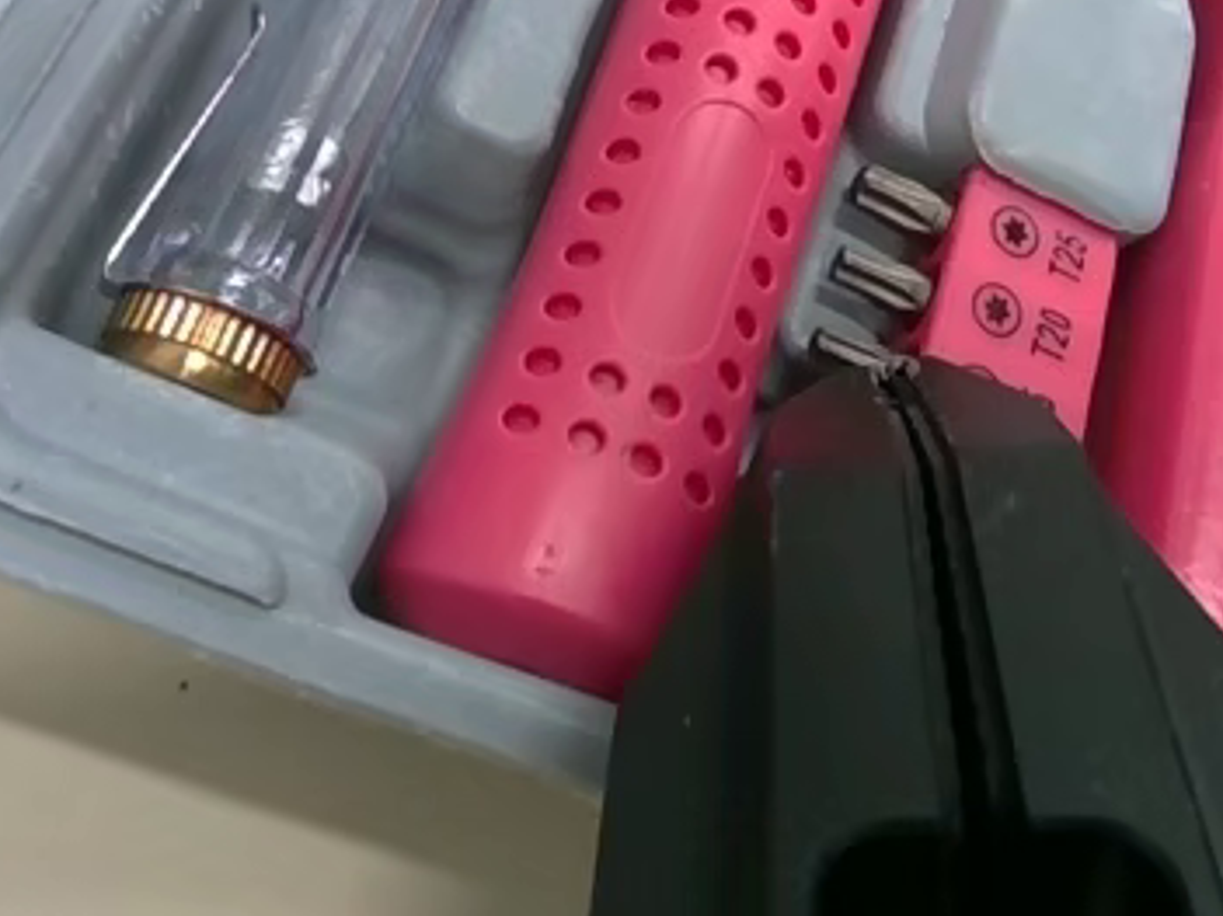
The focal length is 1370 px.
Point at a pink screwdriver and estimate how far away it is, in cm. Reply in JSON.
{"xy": [569, 496], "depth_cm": 9.0}
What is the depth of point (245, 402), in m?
0.088
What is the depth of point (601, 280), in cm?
9.6
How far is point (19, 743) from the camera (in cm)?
8.8
